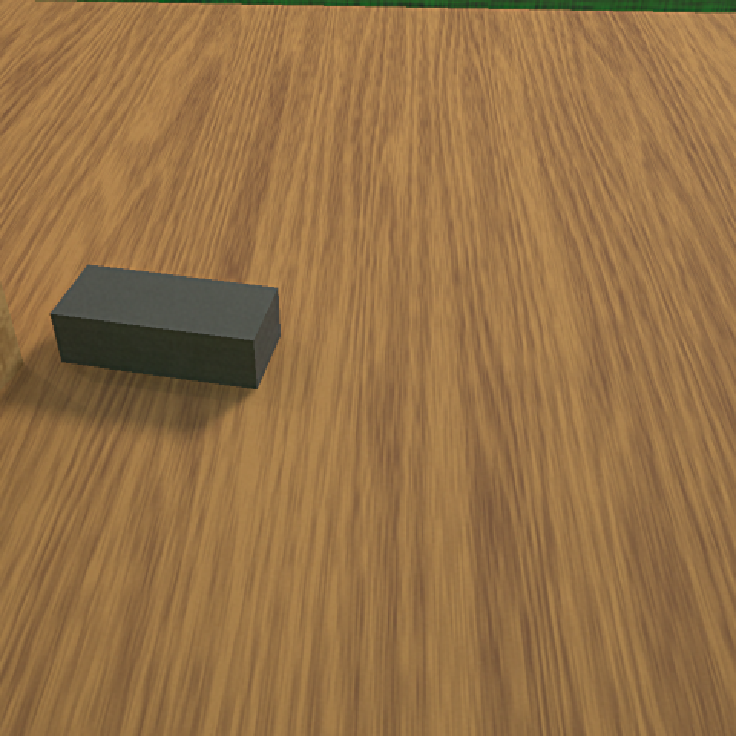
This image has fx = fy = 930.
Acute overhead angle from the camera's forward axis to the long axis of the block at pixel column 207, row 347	80°
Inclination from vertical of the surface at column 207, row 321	90°
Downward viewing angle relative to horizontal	39°
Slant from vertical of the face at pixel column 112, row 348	0°
